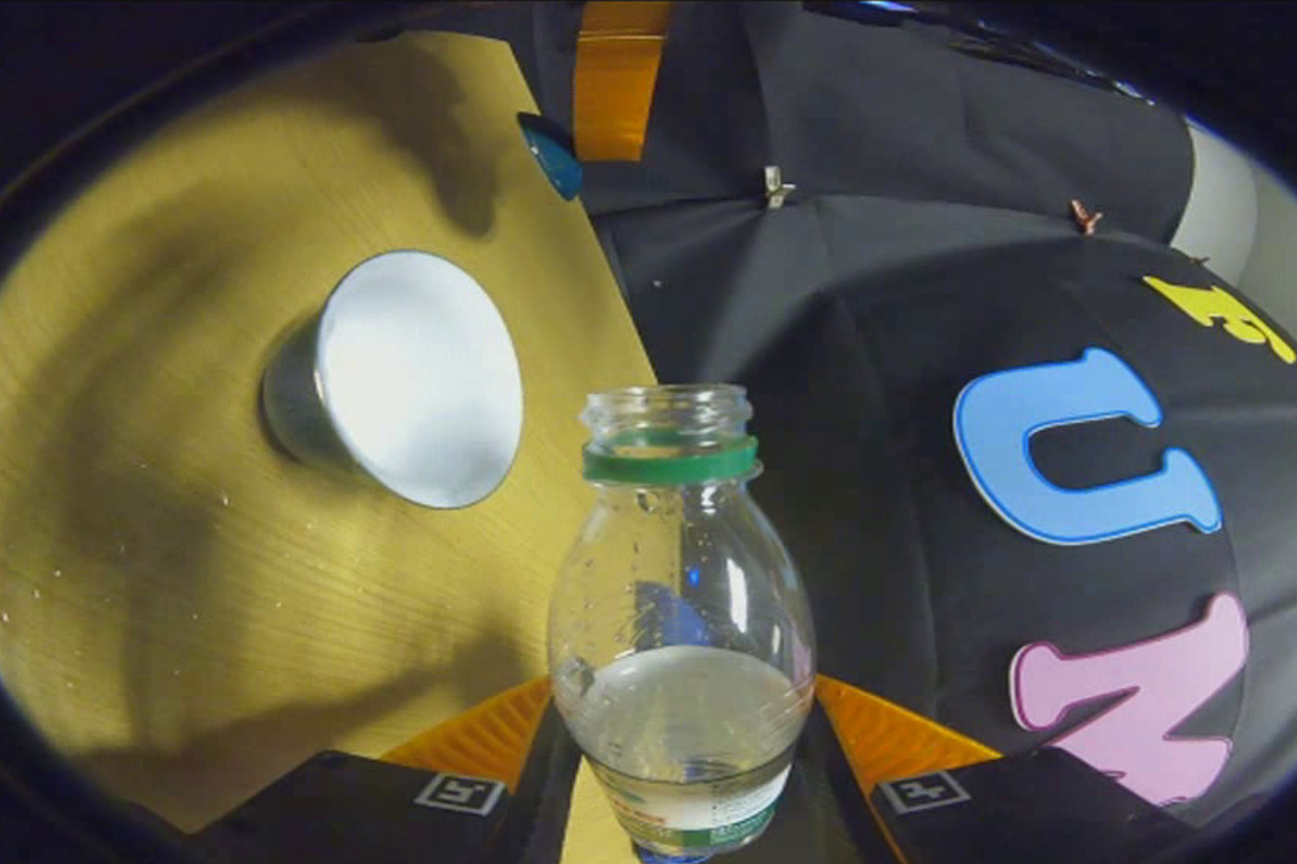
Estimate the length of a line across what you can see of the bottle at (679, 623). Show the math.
Actual size: about 5.4 cm
Edges: (548, 638), (807, 609)
Size in pixels = sqrt((807 - 548)^2 + (638 - 609)^2) = 261 px
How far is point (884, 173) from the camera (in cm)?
44.8
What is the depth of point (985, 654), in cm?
43.3
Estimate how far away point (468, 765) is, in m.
0.081
